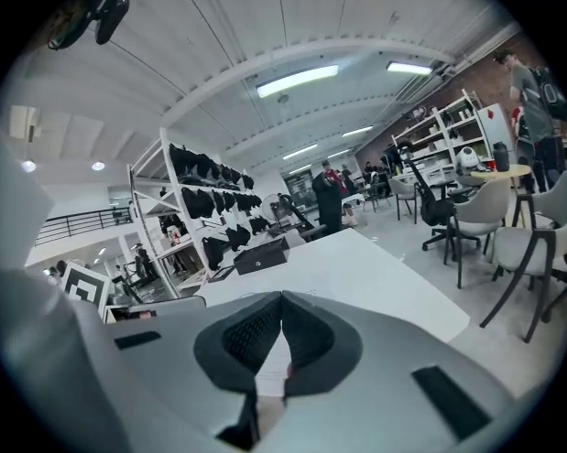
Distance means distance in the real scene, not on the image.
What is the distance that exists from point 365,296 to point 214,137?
330.2 centimetres

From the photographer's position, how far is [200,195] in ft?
3.283

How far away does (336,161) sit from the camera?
4342 mm

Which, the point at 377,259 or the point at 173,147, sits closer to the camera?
the point at 377,259

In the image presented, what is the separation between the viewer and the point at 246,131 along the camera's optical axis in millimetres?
2640

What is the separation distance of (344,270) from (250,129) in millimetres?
3325

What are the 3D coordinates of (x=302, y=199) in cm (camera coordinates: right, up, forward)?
(61.8, 88.1, 435.7)

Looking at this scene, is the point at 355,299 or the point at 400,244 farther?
the point at 400,244

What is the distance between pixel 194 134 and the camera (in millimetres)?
1990

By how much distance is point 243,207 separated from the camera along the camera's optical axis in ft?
6.185

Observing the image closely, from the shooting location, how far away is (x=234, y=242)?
1.317 meters

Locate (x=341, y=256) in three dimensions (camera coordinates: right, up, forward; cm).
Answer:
(18.7, -9.8, 42.5)

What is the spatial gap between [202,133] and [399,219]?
13.138 ft

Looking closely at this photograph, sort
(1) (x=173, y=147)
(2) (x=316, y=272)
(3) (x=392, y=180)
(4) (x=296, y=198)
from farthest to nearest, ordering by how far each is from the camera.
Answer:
(4) (x=296, y=198), (3) (x=392, y=180), (1) (x=173, y=147), (2) (x=316, y=272)

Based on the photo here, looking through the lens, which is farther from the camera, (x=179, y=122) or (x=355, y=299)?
(x=179, y=122)

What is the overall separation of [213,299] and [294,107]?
11.056 feet

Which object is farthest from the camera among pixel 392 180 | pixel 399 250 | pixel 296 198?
pixel 296 198

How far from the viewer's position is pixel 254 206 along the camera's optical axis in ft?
7.560

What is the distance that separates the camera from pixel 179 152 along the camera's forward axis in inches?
33.41

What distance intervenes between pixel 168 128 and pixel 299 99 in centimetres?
238.9

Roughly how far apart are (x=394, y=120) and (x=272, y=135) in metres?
4.024

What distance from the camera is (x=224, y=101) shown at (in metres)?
1.575

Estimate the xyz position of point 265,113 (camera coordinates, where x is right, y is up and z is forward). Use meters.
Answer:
(-0.358, 2.242, 2.281)
